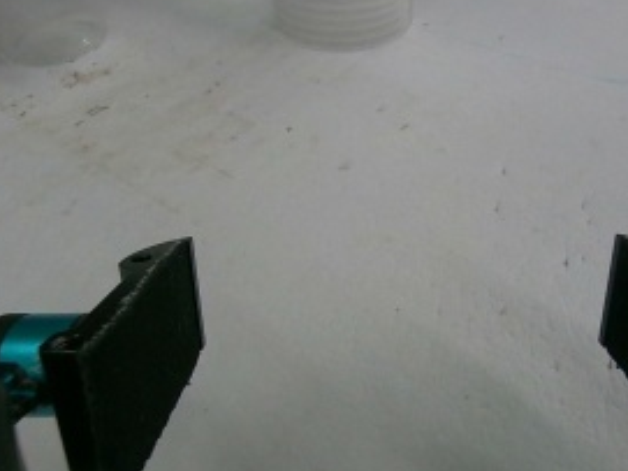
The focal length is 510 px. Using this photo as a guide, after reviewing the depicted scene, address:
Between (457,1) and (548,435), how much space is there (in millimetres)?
233

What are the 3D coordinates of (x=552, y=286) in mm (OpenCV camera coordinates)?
(67, 14, 137)

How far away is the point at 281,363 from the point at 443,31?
189 millimetres

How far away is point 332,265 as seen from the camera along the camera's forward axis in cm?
14.8

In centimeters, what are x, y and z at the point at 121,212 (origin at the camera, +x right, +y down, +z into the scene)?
(-6.3, -0.8, 17.1)

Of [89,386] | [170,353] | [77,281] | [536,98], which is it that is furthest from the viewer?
[536,98]

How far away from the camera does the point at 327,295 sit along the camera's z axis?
0.462 ft

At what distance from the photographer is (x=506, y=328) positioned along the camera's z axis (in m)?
0.129

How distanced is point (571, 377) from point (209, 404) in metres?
0.088

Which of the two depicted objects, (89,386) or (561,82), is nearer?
(89,386)

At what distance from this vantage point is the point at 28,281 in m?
0.153

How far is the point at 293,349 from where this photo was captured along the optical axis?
0.131 m

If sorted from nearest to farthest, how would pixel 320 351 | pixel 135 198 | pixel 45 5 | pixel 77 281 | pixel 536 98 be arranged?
pixel 320 351
pixel 77 281
pixel 135 198
pixel 536 98
pixel 45 5

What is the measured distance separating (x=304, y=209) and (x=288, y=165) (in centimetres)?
2.4

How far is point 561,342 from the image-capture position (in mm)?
125

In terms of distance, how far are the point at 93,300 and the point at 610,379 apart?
5.45 inches

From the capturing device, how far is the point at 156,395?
0.080m

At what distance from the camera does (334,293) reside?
0.142 m

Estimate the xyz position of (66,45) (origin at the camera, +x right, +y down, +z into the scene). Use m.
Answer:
(-0.122, -0.094, 0.258)

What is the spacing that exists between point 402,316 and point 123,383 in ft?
0.264

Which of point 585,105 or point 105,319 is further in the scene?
point 585,105

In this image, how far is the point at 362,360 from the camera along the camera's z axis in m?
0.126
